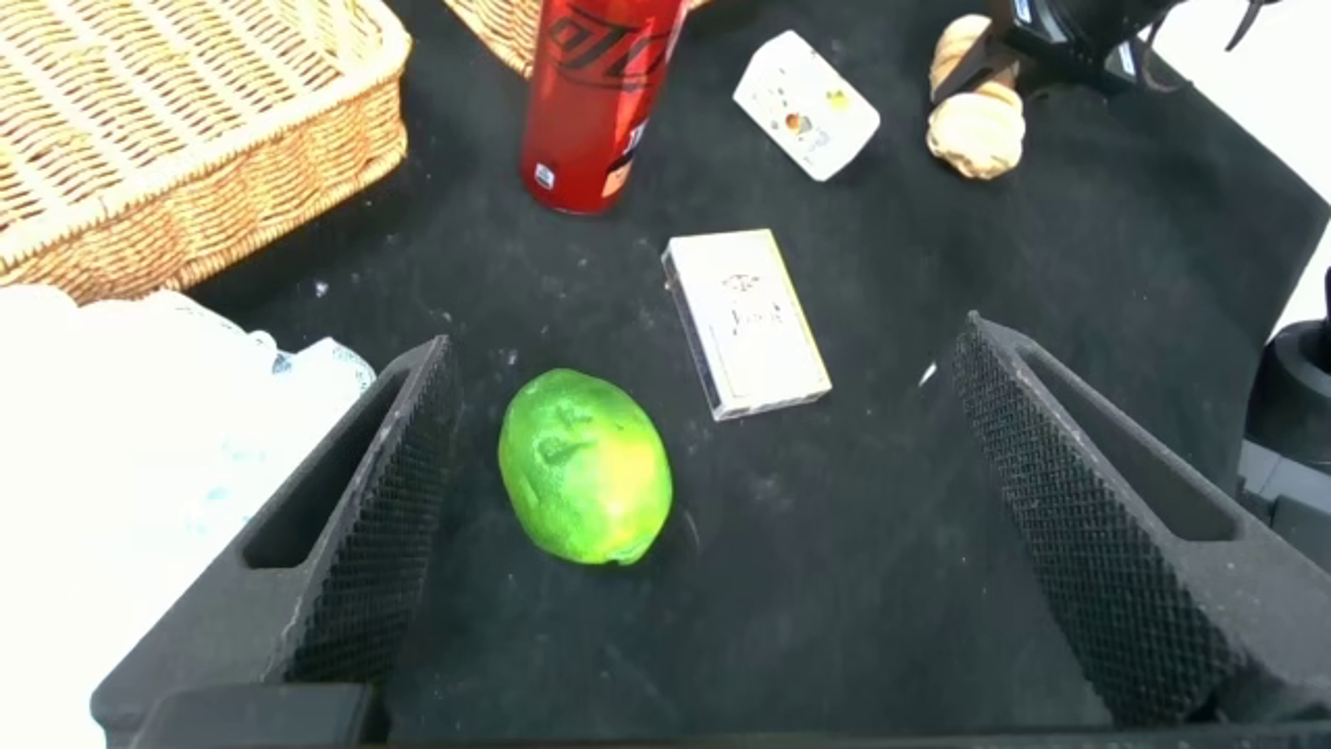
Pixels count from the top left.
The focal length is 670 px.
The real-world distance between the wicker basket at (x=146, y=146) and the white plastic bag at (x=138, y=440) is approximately 192mm.
